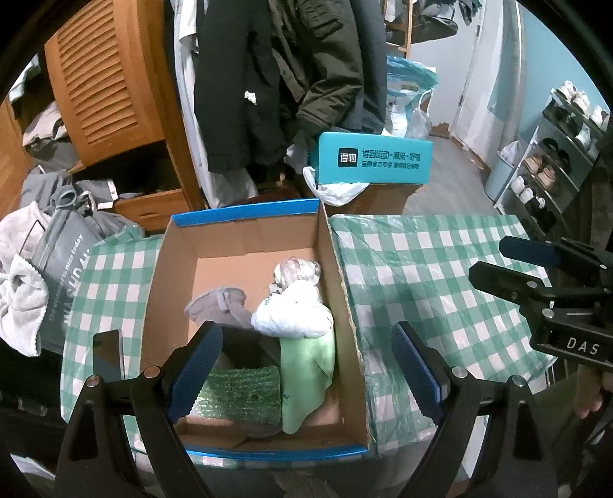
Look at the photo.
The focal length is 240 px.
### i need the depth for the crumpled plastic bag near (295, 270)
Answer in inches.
13.3 in.

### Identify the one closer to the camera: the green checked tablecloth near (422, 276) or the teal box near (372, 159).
The green checked tablecloth.

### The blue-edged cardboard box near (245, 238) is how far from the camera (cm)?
36.4 cm.

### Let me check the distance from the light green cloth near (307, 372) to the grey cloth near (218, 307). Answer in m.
0.135 m.

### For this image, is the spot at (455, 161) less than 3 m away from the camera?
Yes.

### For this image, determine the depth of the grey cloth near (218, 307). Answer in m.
0.279 m.

